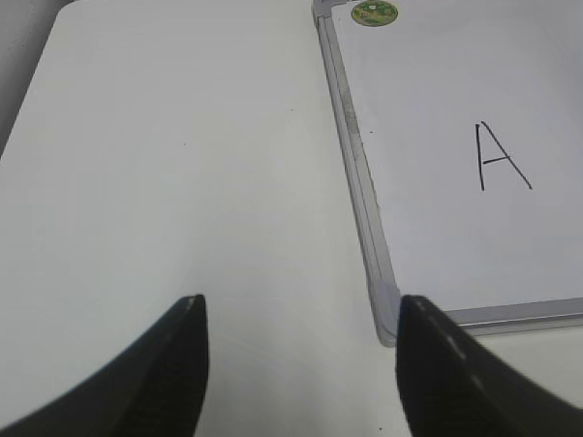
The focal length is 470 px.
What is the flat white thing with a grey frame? A whiteboard
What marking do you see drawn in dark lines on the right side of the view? It is a hand-drawn capital letter A.
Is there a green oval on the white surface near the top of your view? Yes, there is a green oval near the top.
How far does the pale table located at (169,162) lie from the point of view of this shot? ~46.9 centimetres
